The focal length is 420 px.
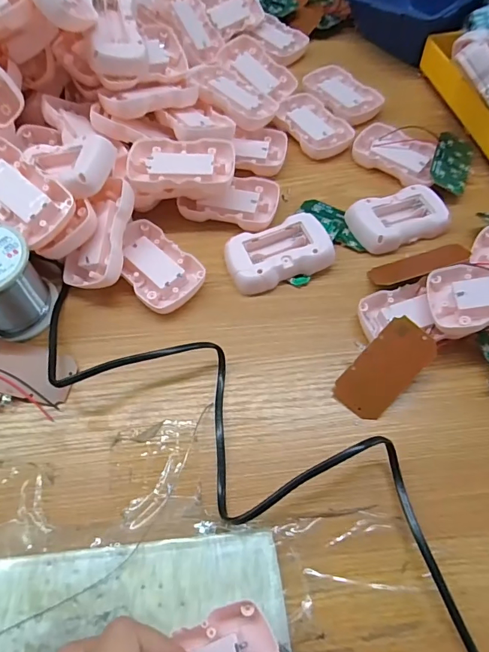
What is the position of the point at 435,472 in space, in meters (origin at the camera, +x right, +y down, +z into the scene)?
(0.126, 0.097, 0.279)

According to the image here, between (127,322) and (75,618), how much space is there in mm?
192

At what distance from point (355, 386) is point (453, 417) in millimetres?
71

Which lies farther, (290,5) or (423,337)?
(290,5)

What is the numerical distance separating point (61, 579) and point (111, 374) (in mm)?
128

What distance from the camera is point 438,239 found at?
37.5cm

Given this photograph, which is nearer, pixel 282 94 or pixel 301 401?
pixel 301 401

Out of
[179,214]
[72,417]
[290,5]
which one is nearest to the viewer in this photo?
[72,417]

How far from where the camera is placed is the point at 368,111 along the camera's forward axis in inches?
17.84

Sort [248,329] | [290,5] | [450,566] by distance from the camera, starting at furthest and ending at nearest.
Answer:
1. [290,5]
2. [248,329]
3. [450,566]

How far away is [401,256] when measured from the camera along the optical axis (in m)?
0.358

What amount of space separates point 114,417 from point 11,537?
89 millimetres

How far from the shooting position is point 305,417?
0.294m

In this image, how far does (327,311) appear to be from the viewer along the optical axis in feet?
1.102

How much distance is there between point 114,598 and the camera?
235 millimetres

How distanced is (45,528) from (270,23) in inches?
23.37

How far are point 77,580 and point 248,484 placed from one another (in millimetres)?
111

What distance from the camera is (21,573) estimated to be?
24.0cm

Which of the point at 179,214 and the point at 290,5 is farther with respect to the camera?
the point at 290,5

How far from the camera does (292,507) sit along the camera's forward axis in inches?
10.49

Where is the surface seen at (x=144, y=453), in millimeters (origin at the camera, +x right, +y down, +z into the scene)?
(-66, 85, 279)

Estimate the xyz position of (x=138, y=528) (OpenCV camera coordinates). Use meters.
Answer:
(-0.064, 0.123, 0.256)

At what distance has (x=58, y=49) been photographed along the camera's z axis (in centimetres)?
40.6
